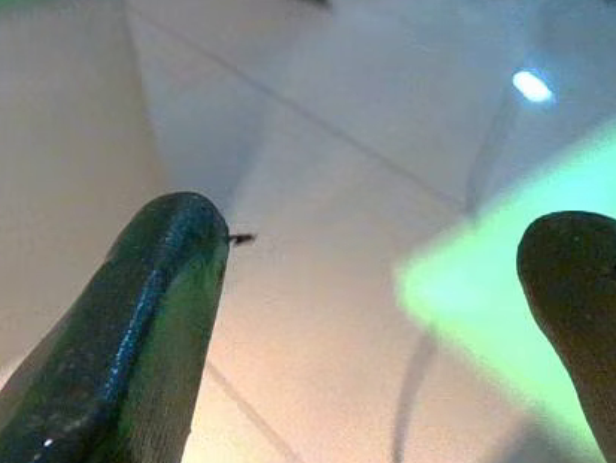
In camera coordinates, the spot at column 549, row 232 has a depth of 4 inches.
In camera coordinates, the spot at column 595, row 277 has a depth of 3 inches.
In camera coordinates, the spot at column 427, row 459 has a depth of 32 inches.
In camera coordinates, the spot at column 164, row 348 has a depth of 3 inches.
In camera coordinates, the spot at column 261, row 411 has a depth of 34 inches.
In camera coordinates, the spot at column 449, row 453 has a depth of 32 inches.
